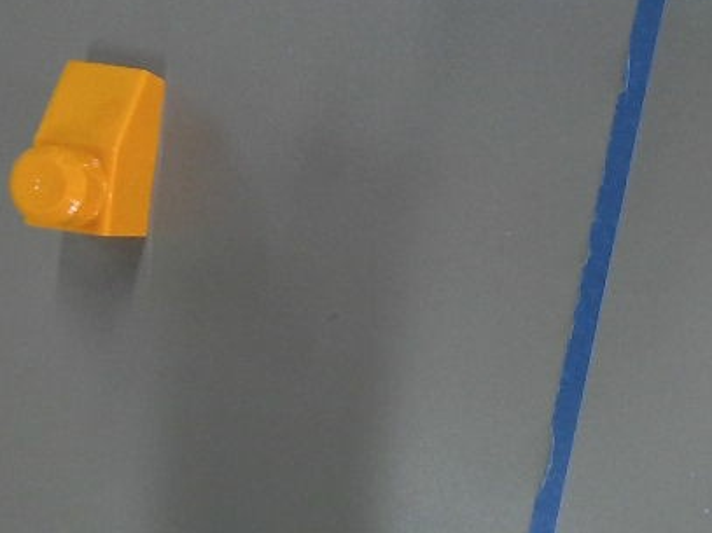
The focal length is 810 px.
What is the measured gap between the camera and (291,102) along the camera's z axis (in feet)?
1.05

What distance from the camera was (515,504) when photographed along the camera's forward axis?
1.041 feet

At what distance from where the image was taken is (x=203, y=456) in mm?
331

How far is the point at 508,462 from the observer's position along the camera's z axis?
317 millimetres

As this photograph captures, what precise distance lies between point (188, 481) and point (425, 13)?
20.9 centimetres

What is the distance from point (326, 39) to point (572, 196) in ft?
0.37

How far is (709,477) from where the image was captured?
30.8 cm

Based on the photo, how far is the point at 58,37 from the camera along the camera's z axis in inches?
13.01

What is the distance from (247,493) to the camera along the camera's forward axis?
330mm

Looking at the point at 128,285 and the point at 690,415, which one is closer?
the point at 690,415

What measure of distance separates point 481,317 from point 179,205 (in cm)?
12.8

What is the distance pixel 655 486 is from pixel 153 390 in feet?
0.67

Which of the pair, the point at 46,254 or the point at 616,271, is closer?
the point at 616,271

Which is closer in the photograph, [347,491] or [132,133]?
[132,133]

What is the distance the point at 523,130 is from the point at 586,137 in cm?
2.4

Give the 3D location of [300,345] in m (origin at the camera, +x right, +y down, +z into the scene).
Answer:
(-0.022, 0.031, 0.325)

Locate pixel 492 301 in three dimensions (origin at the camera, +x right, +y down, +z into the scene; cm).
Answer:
(5.4, 1.4, 31.5)

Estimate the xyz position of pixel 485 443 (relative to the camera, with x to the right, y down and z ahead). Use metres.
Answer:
(0.051, 0.070, 0.318)

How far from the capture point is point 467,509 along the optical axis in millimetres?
320

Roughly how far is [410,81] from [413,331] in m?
0.10

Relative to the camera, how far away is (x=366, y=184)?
319 mm
